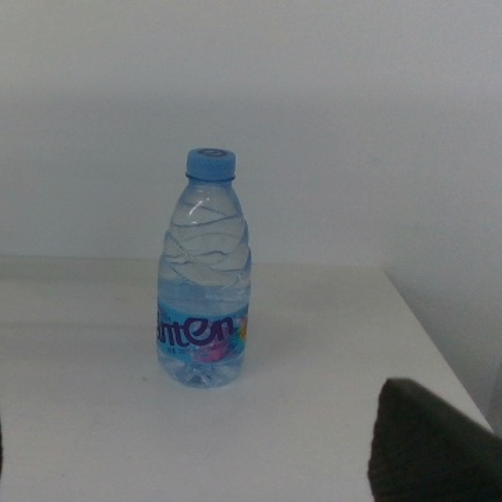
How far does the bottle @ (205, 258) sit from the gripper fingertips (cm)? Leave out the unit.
31.0
